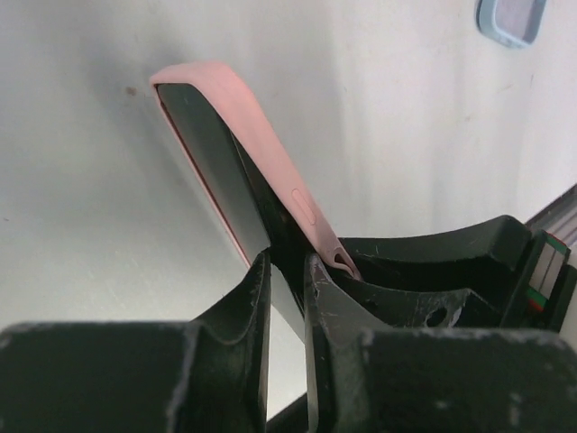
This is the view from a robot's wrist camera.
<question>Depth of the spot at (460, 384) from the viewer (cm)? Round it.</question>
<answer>Looking through the camera, the spot at (460, 384) is about 3 centimeters away.</answer>
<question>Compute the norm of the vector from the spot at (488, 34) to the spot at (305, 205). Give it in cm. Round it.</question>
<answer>The direct distance between the spot at (488, 34) and the spot at (305, 205) works out to 25 centimeters.</answer>
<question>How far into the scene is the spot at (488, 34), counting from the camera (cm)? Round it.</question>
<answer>The distance from the camera to the spot at (488, 34) is 27 centimeters.</answer>
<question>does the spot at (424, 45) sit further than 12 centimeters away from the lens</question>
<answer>Yes</answer>
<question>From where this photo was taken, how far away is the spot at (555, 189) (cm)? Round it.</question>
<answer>In this image, the depth of the spot at (555, 189) is roughly 44 centimeters.</answer>
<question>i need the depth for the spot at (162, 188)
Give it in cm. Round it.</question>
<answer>The spot at (162, 188) appears at a camera distance of 17 centimeters.</answer>
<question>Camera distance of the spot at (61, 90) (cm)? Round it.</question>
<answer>The spot at (61, 90) appears at a camera distance of 14 centimeters.</answer>
